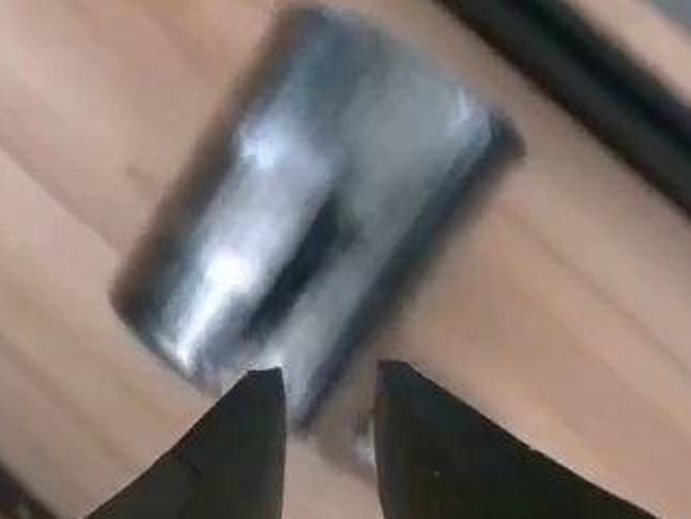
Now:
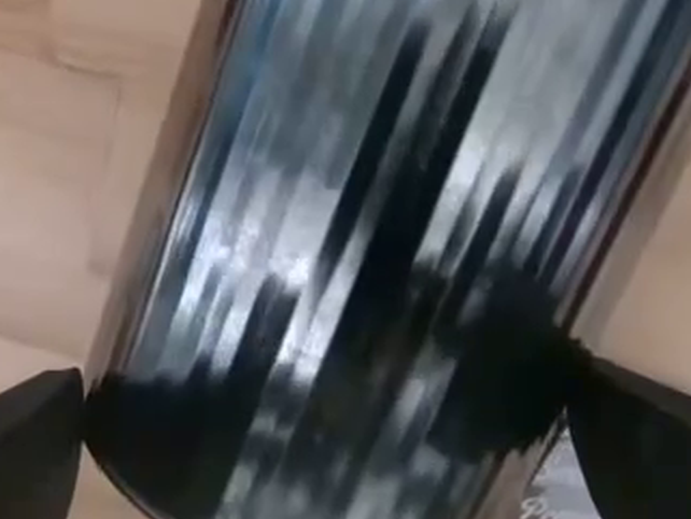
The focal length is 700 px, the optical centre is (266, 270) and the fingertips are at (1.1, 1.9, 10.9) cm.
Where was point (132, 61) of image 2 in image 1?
[206, 52]
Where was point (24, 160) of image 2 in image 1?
[114, 76]
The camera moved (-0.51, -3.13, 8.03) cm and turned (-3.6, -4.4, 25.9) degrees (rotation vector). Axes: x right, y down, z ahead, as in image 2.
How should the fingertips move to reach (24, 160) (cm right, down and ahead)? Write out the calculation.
Match in image 1: (114, 76)
Lens distortion: small
Corrected for the turn = (114, 76) rotated by (3.6, 4.4, -25.9) degrees = (87, 108)
Parallax in x = 87 - 24 = 63 px
Pixels from centre = 87 - 266 = -179 px
Depth = (focal length * move right - pixels from centre * move ahead) / parallax = (700 * (-0.51) - (-179) * 8.03) / 63 = (-357 - (-1437.37)) / 63 = 1080.37 / 63 = 17.1 cm
Right of the camera = (x - centre x) * depth / focal length = (24 - 266) * 17.1 / 700 = -5.9 cm
Down from the camera = (y - centre y) * depth / focal length = (160 - 270) * 17.1 / 700 = -2.7 cm
From the fingertips = (right, down, depth) - fingertips = (-5.9, -2.7, 17.1) - (1.1, 1.9, 10.9) = (-7.0, -4.6, 6.2) cm
Would the fingertips close on that exact spot? no
